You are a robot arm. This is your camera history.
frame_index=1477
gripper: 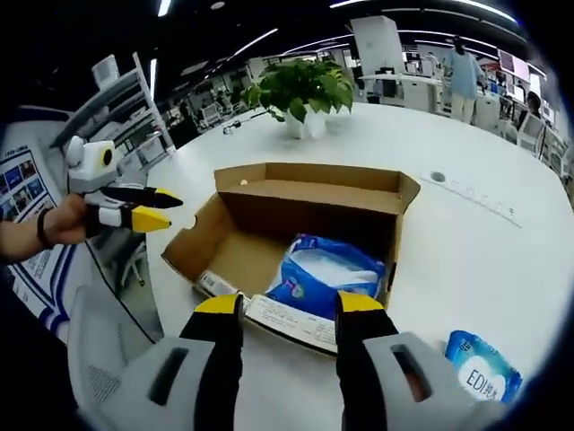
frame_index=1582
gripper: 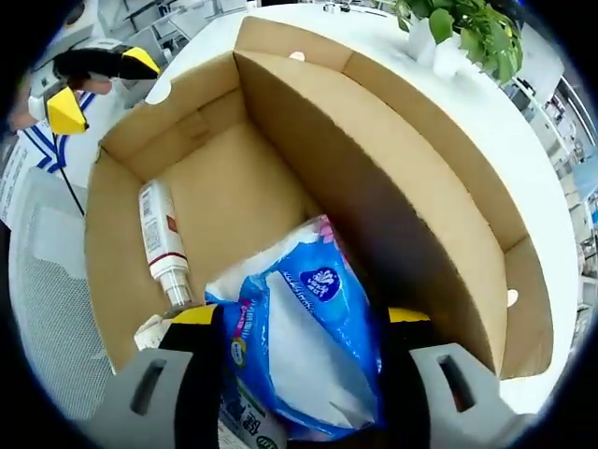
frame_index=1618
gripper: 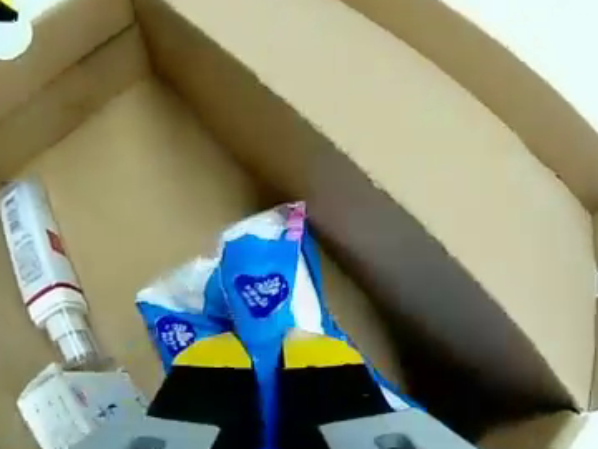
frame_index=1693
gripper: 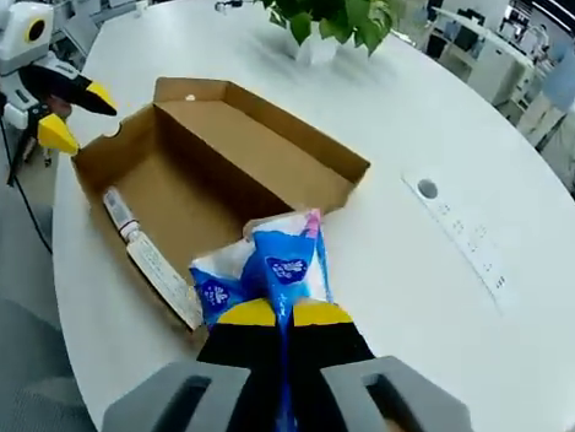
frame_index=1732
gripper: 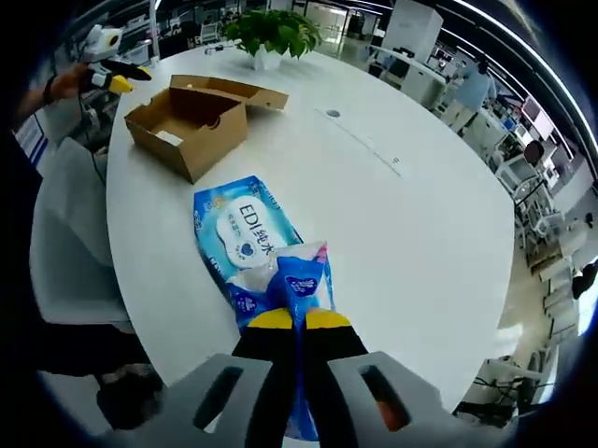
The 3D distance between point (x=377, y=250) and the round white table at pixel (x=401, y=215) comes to 9.8 centimetres.
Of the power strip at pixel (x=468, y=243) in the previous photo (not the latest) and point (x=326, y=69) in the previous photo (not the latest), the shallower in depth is the power strip at pixel (x=468, y=243) in the previous photo (not the latest).
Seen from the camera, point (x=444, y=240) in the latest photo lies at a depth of 31.7 centimetres.
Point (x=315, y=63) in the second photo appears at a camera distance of 17.1 centimetres.
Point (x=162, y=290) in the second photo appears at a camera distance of 12.1 centimetres.
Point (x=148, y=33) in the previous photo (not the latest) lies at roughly 69.5 centimetres from the camera.
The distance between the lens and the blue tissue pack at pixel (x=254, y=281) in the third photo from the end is 10.7 centimetres.
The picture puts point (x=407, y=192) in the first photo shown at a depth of 20.5 centimetres.
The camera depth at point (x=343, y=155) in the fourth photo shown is 35.1 centimetres.
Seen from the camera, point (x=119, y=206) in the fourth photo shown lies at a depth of 29.2 centimetres.
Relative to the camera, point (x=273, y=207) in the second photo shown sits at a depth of 15.9 centimetres.
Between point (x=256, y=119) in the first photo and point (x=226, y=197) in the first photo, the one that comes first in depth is point (x=226, y=197) in the first photo.
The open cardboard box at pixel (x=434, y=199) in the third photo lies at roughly 9.8 centimetres from the camera.
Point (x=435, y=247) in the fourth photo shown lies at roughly 33.7 centimetres from the camera.
